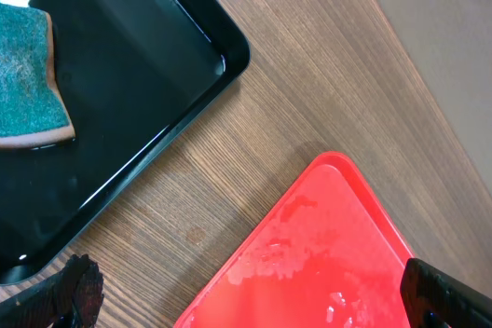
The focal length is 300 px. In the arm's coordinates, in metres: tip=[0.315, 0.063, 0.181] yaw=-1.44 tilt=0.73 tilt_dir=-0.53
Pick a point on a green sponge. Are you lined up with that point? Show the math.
Green sponge: at (3, 32)
Where the gripper would land if lowered vertically: (141, 225)
Gap right in the image ≈ -0.101 m
Gap up in the image ≈ 0.131 m
Image right, in the arm's axes = (cos(yaw), sin(yaw)) = (cos(-1.44), sin(-1.44)) = (0.130, -0.991)
Image up, in the arm's axes = (-sin(yaw), cos(yaw)) = (0.991, 0.130)
Move = gap right × image right + gap up × image up = -0.101 × (0.130, -0.991) + 0.131 × (0.991, 0.130) = (0.117, 0.117) m
Goal = tip + move = (0.315, 0.063) + (0.117, 0.117) = (0.432, 0.180) m
Length of the move = √(0.117² + 0.117²) = 0.165 m
Lined up (within 0.02 m)? 0.165 ≥ 0.02, so no
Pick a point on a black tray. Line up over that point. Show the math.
Black tray: at (152, 54)
Where the gripper would land if lowered vertically: (141, 225)
Gap right in the image ≈ 0.000 m
Gap up in the image ≈ 0.156 m
Image right, in the arm's axes = (cos(yaw), sin(yaw)) = (cos(-1.44), sin(-1.44)) = (0.130, -0.991)
Image up, in the arm's axes = (-sin(yaw), cos(yaw)) = (0.991, 0.130)
Move = gap right × image right + gap up × image up = 0.000 × (0.130, -0.991) + 0.156 × (0.991, 0.130) = (0.155, 0.020) m
Goal = tip + move = (0.315, 0.063) + (0.155, 0.020) = (0.470, 0.083) m
Length of the move = √(0.155² + 0.020²) = 0.156 m
Lined up before the move (within 0.02 m)? 0.156 ≥ 0.02, so no
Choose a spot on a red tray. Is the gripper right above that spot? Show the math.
Red tray: at (307, 280)
Where the gripper would land if lowered vertically: (141, 225)
Gap right in the image ≈ 0.184 m
Gap up in the image ≈ -0.066 m
Image right, in the arm's axes = (cos(yaw), sin(yaw)) = (cos(-1.44), sin(-1.44)) = (0.130, -0.991)
Image up, in the arm's axes = (-sin(yaw), cos(yaw)) = (0.991, 0.130)
Move = gap right × image right + gap up × image up = 0.184 × (0.130, -0.991) + (-0.066) × (0.991, 0.130) = (-0.041, -0.191) m
Goal = tip + move = (0.315, 0.063) + (-0.041, -0.191) = (0.274, -0.128) m
Length of the move = √((-0.041)² + (-0.191)²) = 0.195 m
Lined up (within 0.02 m)? 0.195 ≥ 0.02, so no
